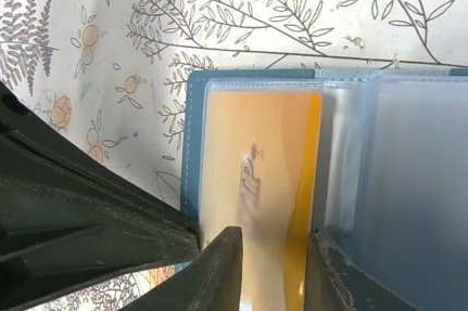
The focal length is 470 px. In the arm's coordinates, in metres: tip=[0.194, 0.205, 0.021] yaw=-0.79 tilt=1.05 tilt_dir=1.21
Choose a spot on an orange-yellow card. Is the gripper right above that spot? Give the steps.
Orange-yellow card: pixel (262, 122)
Where the gripper would land: (280, 238)
Offset right in the image ≈ -0.004 m
Offset up in the image ≈ 0.038 m
Image right, in the arm's axes = (cos(yaw), sin(yaw)) = (cos(-0.79), sin(-0.79)) = (0.704, -0.710)
Image up, in the arm's axes = (-sin(yaw), cos(yaw)) = (0.710, 0.704)
Move = offset right · image right + offset up · image up = -0.004 · (0.704, -0.710) + 0.038 · (0.710, 0.704) = (0.024, 0.030) m
Goal = tip + move = (0.194, 0.205) + (0.024, 0.030) = (0.218, 0.235) m
Distance to move = √(0.024² + 0.030²) = 0.038 m
Lined up (within 0.02 m)? 0.038 ≥ 0.02, so no
